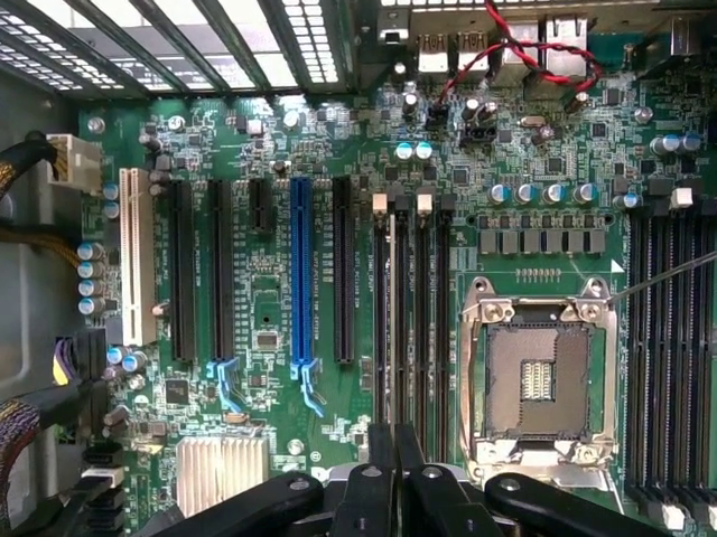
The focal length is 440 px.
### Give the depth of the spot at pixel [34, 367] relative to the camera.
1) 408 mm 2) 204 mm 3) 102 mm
2

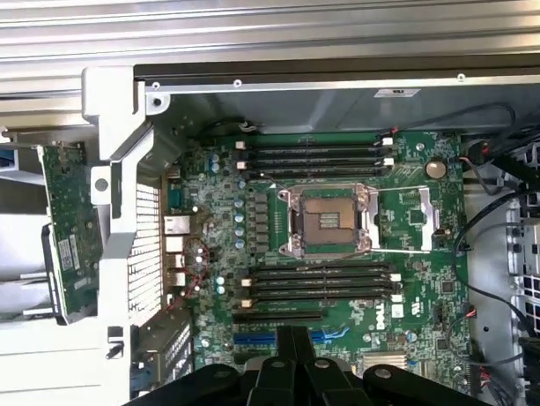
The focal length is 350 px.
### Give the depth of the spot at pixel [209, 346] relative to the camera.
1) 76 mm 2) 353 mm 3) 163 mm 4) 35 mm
2

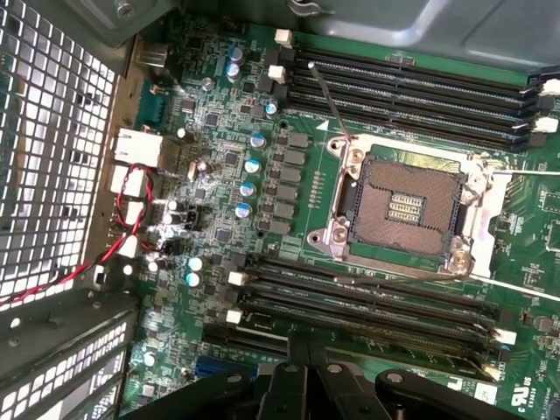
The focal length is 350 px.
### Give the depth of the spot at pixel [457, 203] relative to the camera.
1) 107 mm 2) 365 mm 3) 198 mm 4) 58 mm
3

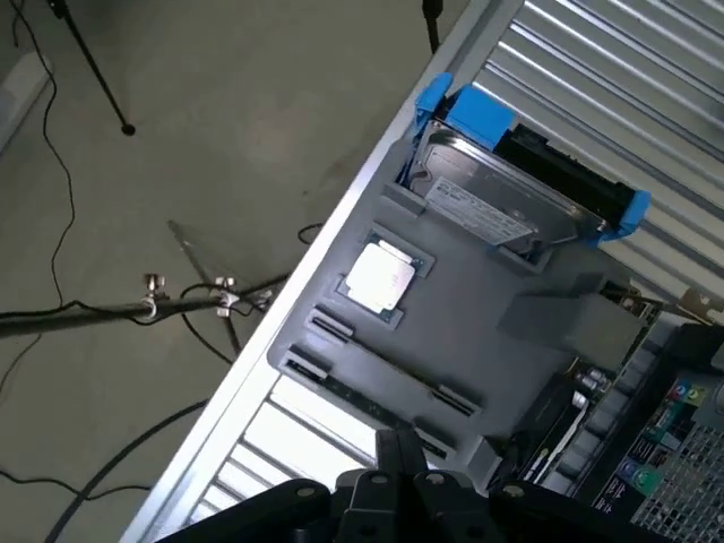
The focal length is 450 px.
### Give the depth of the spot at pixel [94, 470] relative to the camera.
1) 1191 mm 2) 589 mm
1

